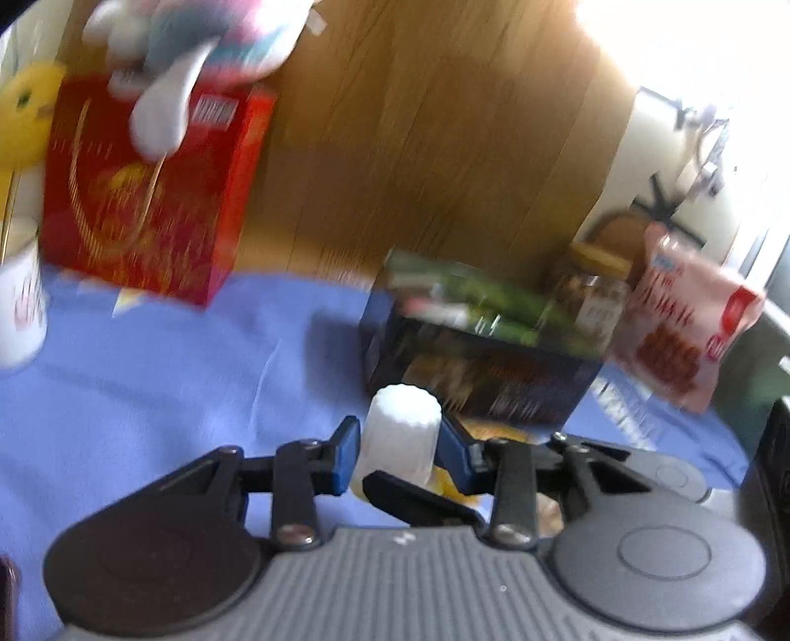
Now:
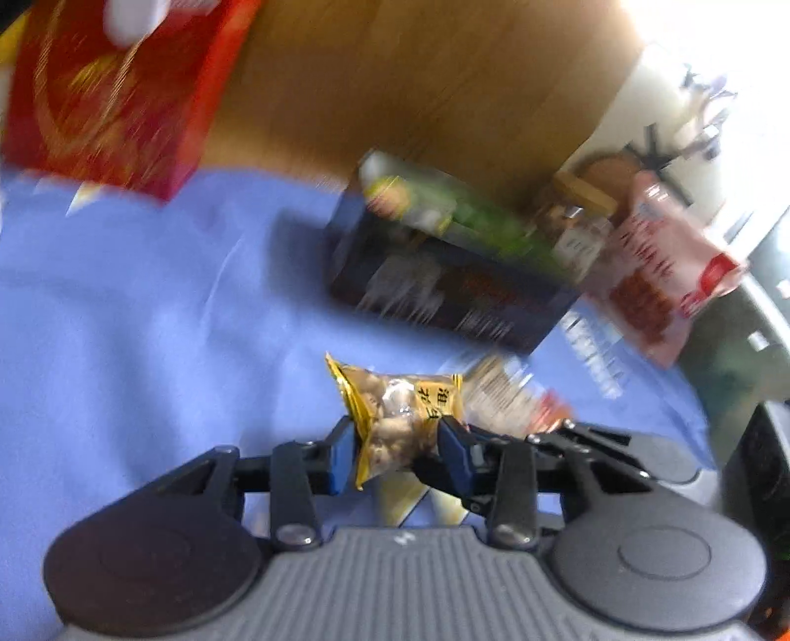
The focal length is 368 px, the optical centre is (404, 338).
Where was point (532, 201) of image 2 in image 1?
[550, 275]
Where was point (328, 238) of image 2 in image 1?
[361, 337]
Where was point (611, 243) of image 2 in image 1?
[630, 304]
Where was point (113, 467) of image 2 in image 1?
hidden
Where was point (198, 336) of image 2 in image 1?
[246, 436]
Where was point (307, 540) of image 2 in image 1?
on the gripper
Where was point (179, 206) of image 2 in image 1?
[217, 311]
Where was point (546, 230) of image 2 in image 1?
[567, 303]
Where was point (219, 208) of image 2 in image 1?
[256, 313]
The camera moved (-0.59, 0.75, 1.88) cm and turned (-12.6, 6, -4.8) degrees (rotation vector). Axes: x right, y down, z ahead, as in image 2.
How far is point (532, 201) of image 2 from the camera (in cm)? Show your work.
In image 1: (550, 275)
Lens distortion: too large to triangulate
Depth ≈ 44.3 cm
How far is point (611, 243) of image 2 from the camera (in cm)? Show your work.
In image 1: (630, 304)
Lens distortion: too large to triangulate
Depth ≈ 48.6 cm
